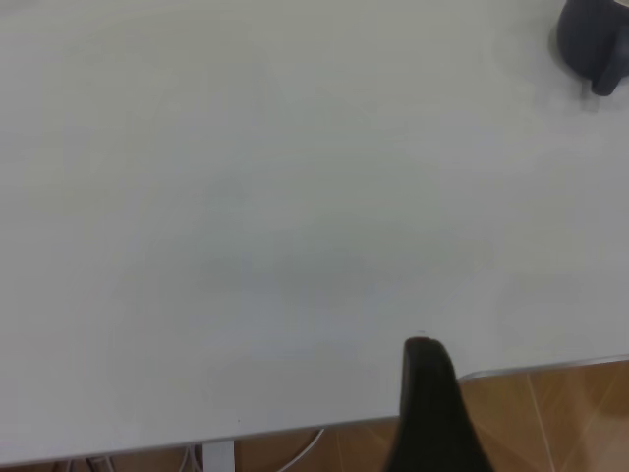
Q1. I want the one farther from the camera, the spot at (x=489, y=30) or the spot at (x=552, y=310).
A: the spot at (x=552, y=310)
B: the spot at (x=489, y=30)
A1. B

Q2. How much farther away does the spot at (x=403, y=206) sit than the spot at (x=321, y=428)?
A: 299 mm
B: 184 mm
C: 113 mm
D: 69 mm
A2. D

Q3. distance from the spot at (x=321, y=428) to the spot at (x=403, y=206)?
A: 112 mm
B: 549 mm
C: 324 mm
D: 191 mm
A3. D

Q4. How far is the spot at (x=552, y=310) from the spot at (x=97, y=417)?
A: 206 mm
B: 346 mm
A4. B

Q5. From where this photo was taken, how far away is the spot at (x=97, y=417)?
A: 704 mm
B: 439 mm
A5. B

Q6. Please tell me the depth of the spot at (x=214, y=313) as seen from the camera.
A: 255 mm
B: 470 mm
A6. B

Q7. What distance is the spot at (x=5, y=262) from the camera at?
A: 496 mm
B: 1376 mm
C: 298 mm
D: 827 mm
A7. A

Q8. how far away is the spot at (x=214, y=313) from the spot at (x=5, y=262)
A: 111 mm
B: 181 mm
C: 68 mm
A8. B

